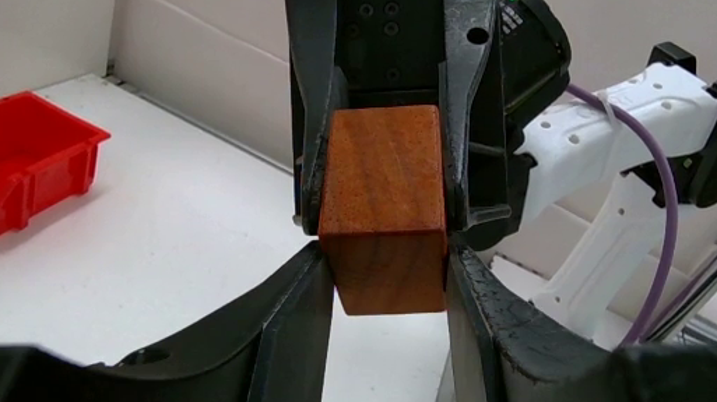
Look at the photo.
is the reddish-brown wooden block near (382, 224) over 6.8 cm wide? no
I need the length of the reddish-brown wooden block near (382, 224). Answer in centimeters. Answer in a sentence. It's 5.6 cm long.
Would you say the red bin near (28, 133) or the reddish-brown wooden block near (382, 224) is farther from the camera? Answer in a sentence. It would be the red bin.
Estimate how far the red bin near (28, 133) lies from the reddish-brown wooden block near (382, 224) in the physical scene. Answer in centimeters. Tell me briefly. roughly 70.1 cm
